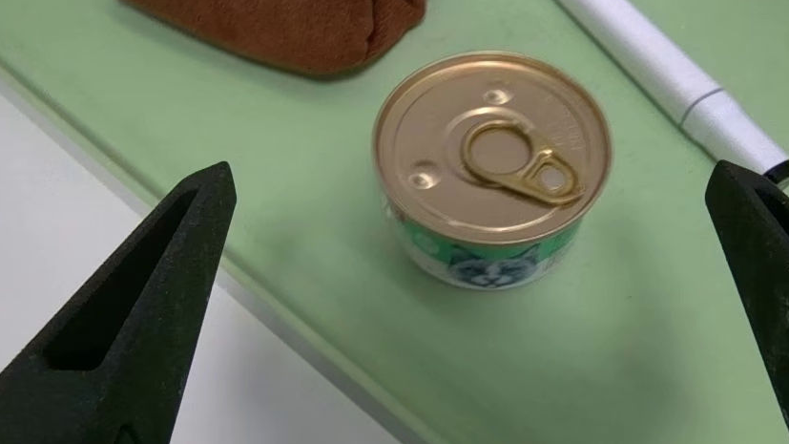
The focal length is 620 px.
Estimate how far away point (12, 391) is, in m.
0.07
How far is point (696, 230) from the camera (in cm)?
19.7
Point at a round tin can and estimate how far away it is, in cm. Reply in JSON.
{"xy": [492, 150], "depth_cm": 17.5}
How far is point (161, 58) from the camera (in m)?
0.25
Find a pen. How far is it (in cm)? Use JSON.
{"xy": [679, 86], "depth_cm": 20.9}
